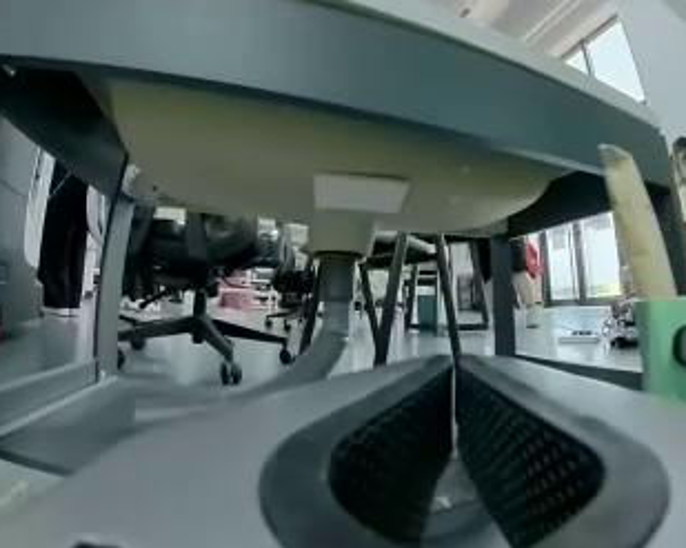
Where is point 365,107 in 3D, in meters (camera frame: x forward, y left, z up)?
(0.186, -0.009, 0.098)

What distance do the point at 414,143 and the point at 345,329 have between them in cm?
20.8

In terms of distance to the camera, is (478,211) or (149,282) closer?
(478,211)

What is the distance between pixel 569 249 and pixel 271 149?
4952 millimetres

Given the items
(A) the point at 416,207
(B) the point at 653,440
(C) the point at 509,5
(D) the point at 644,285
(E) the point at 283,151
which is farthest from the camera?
(C) the point at 509,5

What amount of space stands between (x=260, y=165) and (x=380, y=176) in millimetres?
100

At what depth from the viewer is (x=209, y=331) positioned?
1.146 m

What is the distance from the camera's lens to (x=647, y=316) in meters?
0.150

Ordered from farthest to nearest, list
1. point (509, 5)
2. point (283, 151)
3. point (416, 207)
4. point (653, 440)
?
1. point (509, 5)
2. point (416, 207)
3. point (283, 151)
4. point (653, 440)

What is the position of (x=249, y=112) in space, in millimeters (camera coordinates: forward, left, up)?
(231, 73, 112)

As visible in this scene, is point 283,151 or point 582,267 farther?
point 582,267

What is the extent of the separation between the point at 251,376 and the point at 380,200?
97.3 centimetres

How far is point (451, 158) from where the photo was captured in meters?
0.271

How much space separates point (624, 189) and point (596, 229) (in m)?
4.644

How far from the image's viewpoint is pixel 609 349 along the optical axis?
1.108m

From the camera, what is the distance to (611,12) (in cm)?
270.6

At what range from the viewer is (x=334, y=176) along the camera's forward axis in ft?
0.906

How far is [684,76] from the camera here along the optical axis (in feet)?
6.203

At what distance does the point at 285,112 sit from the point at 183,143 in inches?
3.58

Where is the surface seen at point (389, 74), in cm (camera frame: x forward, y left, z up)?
(18.9, -2.4, 12.6)

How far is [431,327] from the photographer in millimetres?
2508

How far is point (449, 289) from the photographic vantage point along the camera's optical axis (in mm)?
1031
